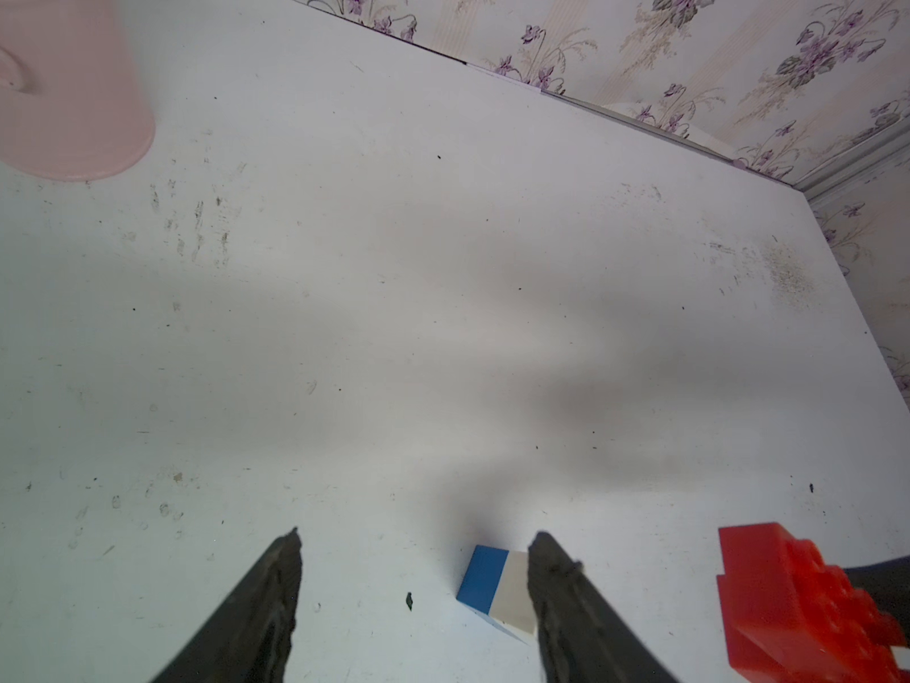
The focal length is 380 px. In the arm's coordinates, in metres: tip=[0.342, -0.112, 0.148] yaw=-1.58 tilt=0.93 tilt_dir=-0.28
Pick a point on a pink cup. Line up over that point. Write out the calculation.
Pink cup: at (30, 62)
Where the gripper would land: (333, 532)
Offset right in the image ≈ -0.166 m
Offset up in the image ≈ 0.189 m
Image right, in the arm's axes = (cos(yaw), sin(yaw)) = (cos(-1.58), sin(-1.58)) = (-0.009, -1.000)
Image up, in the arm's axes = (-sin(yaw), cos(yaw)) = (1.000, -0.009)
Move = offset right * image right + offset up * image up = -0.166 * (-0.009, -1.000) + 0.189 * (1.000, -0.009) = (0.190, 0.164) m
Target = tip + move = (0.342, -0.112) + (0.190, 0.164) = (0.532, 0.052) m
Distance to move = sqrt(0.190^2 + 0.164^2) = 0.251 m
Lined up before the move (within 0.02 m)? 0.251 >= 0.02, so no
